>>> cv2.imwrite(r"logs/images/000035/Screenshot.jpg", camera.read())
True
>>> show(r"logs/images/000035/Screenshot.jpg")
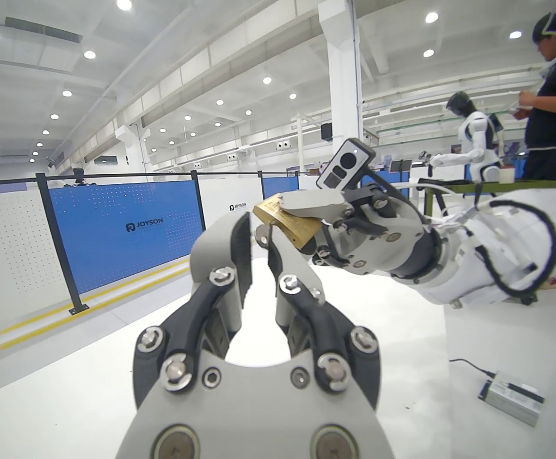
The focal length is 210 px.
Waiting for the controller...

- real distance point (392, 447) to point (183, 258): 2.57 m.
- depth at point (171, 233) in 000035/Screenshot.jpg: 2.38 m.
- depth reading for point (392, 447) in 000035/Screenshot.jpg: 0.21 m.
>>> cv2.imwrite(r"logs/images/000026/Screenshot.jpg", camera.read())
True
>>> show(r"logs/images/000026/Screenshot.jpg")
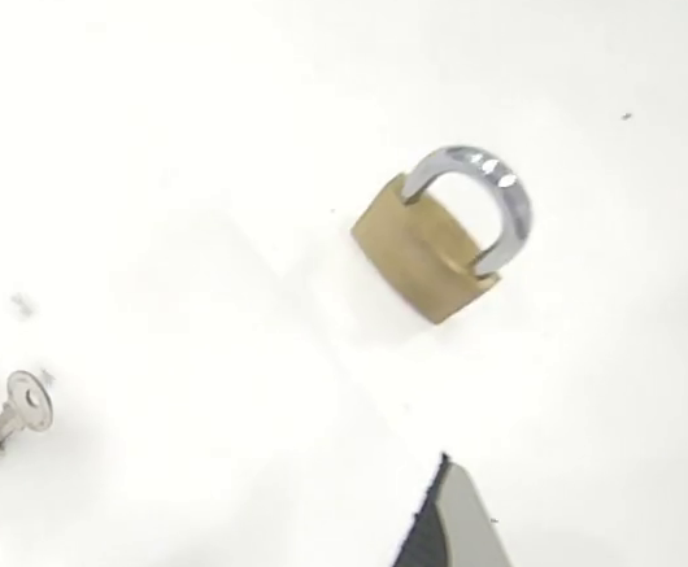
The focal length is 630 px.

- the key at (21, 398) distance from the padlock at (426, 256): 0.13 m.
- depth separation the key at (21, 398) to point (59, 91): 0.05 m.
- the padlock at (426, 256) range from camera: 0.21 m.
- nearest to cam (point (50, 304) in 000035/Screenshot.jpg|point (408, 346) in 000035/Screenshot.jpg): Point (408, 346) in 000035/Screenshot.jpg.
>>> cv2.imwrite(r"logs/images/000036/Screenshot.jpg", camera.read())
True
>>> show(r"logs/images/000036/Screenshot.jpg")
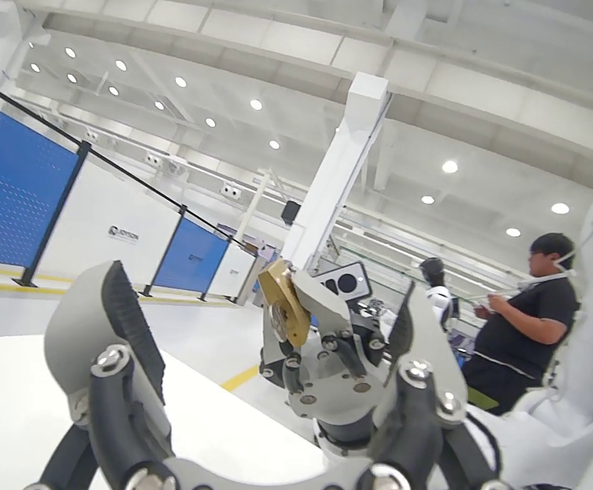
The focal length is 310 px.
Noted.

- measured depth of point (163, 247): 3.49 m.
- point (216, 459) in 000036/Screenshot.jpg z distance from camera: 0.42 m.
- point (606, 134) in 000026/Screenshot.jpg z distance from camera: 0.28 m.
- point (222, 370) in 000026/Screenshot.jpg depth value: 0.20 m.
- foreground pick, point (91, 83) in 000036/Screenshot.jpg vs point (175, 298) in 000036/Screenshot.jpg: Point (175, 298) in 000036/Screenshot.jpg.
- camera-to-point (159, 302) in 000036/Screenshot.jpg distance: 3.35 m.
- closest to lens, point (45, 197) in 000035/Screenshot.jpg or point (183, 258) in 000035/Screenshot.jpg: Point (45, 197) in 000035/Screenshot.jpg.
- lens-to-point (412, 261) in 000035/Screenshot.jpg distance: 0.19 m.
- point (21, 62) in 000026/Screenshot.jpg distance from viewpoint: 0.22 m.
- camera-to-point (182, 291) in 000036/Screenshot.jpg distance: 4.43 m.
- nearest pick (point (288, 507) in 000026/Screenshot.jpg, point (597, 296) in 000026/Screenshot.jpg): Point (288, 507) in 000026/Screenshot.jpg.
